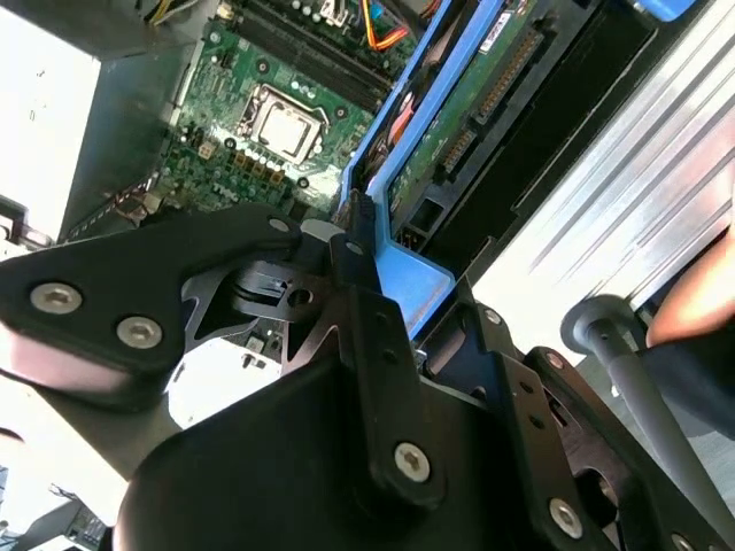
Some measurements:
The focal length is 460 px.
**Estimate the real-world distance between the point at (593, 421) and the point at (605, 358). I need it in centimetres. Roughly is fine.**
43cm

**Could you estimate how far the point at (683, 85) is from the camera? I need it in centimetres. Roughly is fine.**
39cm

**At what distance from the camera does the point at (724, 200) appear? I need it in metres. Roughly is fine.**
0.44m

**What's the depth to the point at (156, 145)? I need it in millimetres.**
413mm

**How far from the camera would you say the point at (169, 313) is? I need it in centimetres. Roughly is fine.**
7cm

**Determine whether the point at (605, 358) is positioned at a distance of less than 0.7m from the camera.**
yes

